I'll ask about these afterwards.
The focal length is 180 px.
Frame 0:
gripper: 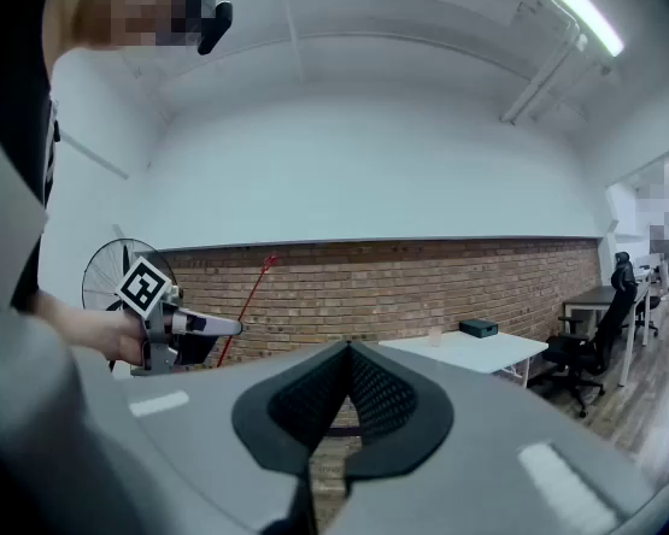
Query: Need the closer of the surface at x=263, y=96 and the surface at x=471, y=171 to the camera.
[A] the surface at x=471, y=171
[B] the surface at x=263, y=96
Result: A
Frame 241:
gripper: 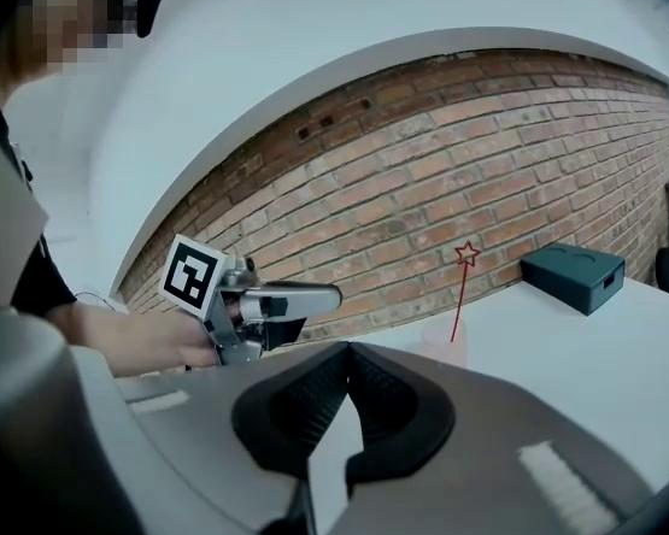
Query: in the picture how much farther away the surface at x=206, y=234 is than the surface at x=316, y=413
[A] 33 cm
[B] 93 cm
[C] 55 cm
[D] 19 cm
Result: C
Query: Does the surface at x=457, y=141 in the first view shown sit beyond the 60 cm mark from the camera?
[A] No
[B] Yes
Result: B
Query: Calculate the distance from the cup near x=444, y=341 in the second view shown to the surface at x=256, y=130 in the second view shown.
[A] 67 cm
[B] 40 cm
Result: A
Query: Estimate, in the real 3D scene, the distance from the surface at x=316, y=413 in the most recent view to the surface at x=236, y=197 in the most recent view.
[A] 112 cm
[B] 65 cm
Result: B
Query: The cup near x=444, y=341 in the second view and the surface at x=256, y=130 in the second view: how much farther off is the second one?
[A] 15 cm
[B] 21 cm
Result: A
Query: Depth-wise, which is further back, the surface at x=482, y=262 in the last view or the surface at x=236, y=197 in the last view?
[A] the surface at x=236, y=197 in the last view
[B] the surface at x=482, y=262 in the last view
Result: A
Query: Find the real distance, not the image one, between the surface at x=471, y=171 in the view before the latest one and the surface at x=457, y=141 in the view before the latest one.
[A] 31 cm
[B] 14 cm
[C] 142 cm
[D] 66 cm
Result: A
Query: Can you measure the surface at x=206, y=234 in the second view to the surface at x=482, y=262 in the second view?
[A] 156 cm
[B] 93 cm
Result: B
